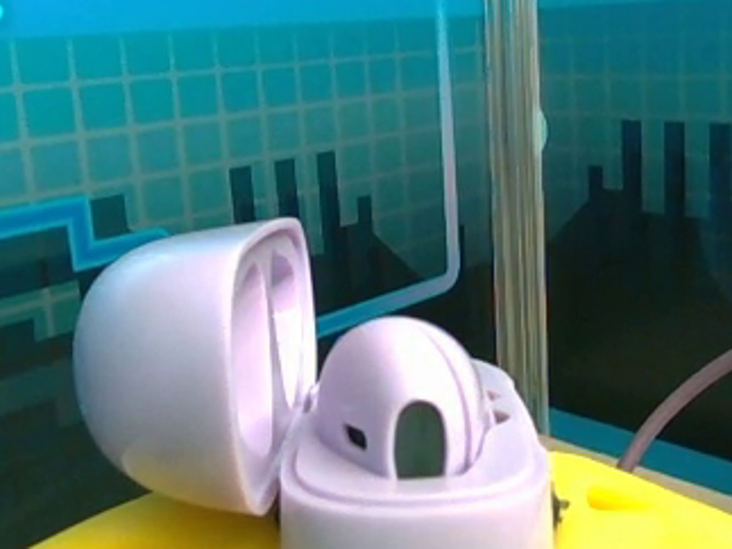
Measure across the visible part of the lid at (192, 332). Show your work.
True size: about 2.1 cm
Opposite edges: (185, 236), (207, 507)
Apparent size = sqrt((207 - 185)^2 + (507 - 236)^2) = 272 px
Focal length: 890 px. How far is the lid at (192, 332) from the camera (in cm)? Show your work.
Depth = focal length * true size / apparent size = 890 * 2.1 / 272 = 6.9 cm
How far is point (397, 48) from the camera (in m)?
0.795
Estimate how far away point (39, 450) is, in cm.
58.3
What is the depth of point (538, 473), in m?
0.063
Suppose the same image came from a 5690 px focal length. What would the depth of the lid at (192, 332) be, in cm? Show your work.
Depth = focal length * true size / apparent size = 5690 * 2.1 / 272 = 43.9 cm
